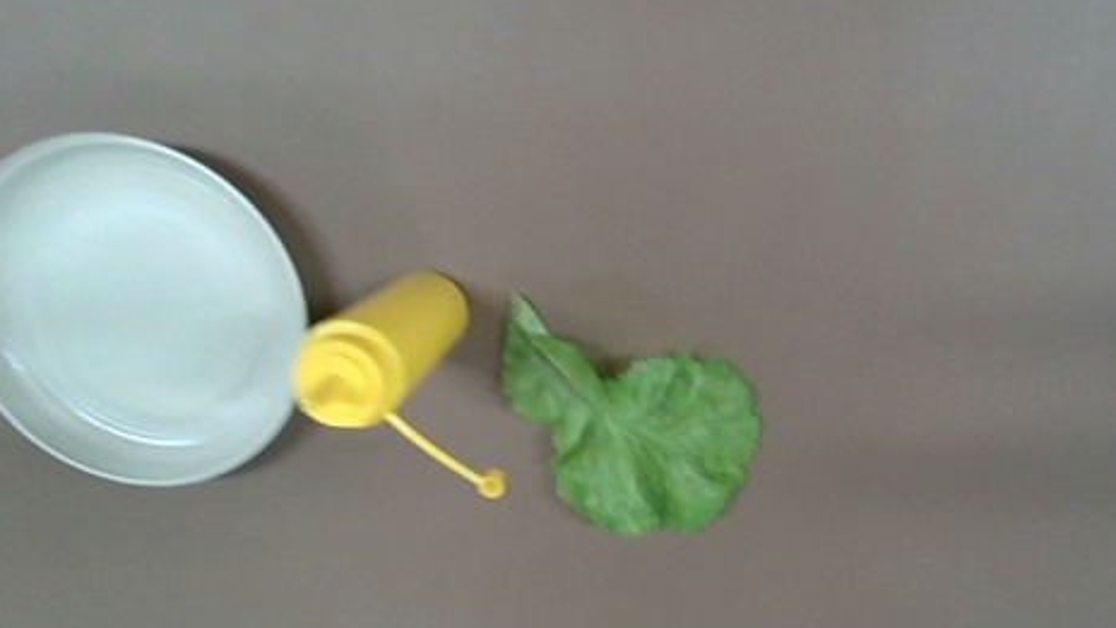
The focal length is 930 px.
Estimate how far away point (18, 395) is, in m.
0.527
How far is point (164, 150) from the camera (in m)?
0.479
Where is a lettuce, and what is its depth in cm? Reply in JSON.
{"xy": [645, 436], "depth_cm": 52.9}
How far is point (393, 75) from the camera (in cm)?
49.1
